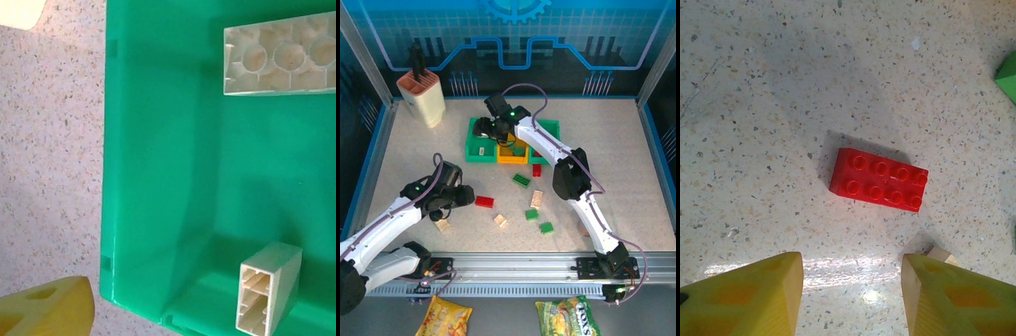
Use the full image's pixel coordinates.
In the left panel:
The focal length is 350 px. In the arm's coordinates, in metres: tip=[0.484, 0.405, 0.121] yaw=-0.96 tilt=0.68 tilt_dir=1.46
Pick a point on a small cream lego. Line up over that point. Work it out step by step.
Small cream lego: at (269, 290)
Going straight down, the gripper lands at: (321, 226)
Gap right in the picture ≈ -0.012 m
Gap up in the picture ≈ -0.022 m
Picture right, in the arm's axes = (cos(yaw), sin(yaw)) = (cos(-0.96), sin(-0.96)) = (0.574, -0.819)
Picture up, in the arm's axes = (-sin(yaw), cos(yaw)) = (0.819, 0.574)
Move = gap right × picture right + gap up × picture up = -0.012 × (0.574, -0.819) + (-0.022) × (0.819, 0.574) = (-0.025, -0.003) m
Target = tip + move = (0.484, 0.405) + (-0.025, -0.003) = (0.459, 0.402) m
Distance to move = √((-0.025)² + (-0.003)²) = 0.025 m
Lined up before the move (within 0.02 m)? 0.025 ≥ 0.02, so no
